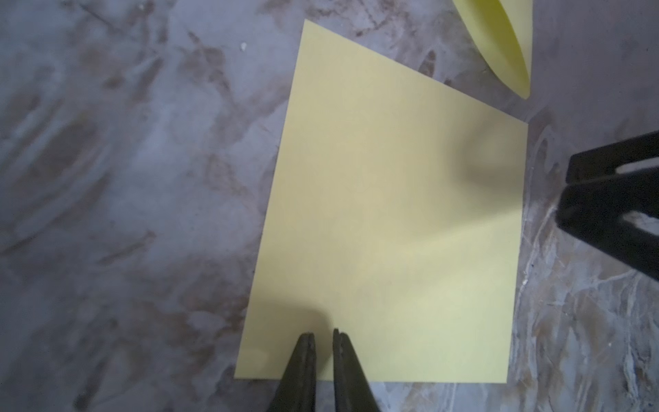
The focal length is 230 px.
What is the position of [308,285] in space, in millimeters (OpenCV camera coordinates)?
(-7, 27, 94)

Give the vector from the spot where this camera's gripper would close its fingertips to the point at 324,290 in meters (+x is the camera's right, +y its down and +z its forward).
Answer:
(-0.001, -0.020, 0.001)

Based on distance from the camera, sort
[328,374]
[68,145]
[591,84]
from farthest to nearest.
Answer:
[591,84], [328,374], [68,145]

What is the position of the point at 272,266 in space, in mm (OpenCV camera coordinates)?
(-21, 19, 90)

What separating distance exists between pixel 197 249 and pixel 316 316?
0.169ft

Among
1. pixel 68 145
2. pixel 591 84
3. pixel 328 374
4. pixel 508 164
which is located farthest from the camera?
pixel 591 84

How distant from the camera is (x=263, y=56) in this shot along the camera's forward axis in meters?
0.092

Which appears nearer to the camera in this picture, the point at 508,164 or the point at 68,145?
the point at 68,145

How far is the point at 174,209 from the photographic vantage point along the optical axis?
0.266 ft

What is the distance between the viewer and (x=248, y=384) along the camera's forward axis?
0.086 m

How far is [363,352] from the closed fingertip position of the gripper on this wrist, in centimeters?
1.9

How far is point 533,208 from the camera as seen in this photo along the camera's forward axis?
136 mm

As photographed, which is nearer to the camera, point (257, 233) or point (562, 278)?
point (257, 233)

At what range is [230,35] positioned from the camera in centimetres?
8.9

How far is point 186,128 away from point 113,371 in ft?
0.260

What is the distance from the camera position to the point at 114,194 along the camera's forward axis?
0.076 meters

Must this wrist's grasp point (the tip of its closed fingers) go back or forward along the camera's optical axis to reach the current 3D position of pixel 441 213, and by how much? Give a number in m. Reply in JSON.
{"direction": "forward", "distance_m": 0.020}

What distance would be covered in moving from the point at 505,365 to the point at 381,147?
0.129 meters

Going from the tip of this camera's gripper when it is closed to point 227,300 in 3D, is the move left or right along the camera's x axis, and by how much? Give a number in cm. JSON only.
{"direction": "left", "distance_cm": 3.6}

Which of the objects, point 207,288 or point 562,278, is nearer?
point 207,288

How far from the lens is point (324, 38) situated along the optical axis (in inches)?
3.94

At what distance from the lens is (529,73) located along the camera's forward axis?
0.446 ft

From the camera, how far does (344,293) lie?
9.9 cm

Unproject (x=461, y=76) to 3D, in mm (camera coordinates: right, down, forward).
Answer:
(72, -68, 123)

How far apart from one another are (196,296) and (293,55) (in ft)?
0.314

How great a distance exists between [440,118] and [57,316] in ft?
0.545

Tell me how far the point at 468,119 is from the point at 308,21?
9.2 cm
